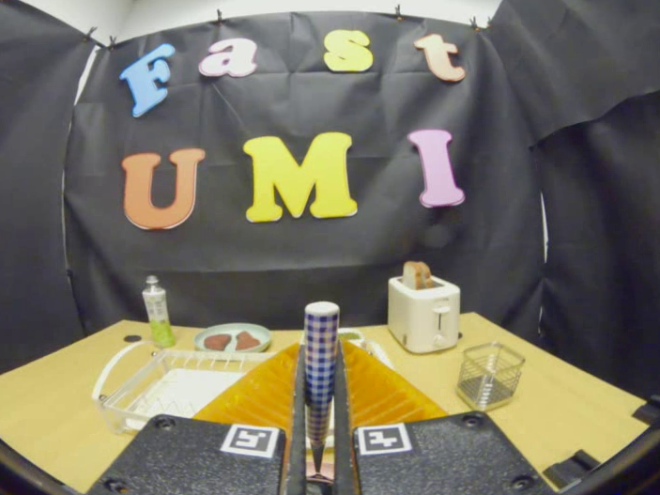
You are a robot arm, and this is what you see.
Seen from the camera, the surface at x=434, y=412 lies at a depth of 76 millimetres.
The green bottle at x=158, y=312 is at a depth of 645 millimetres.
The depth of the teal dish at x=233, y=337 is 754 millimetres.
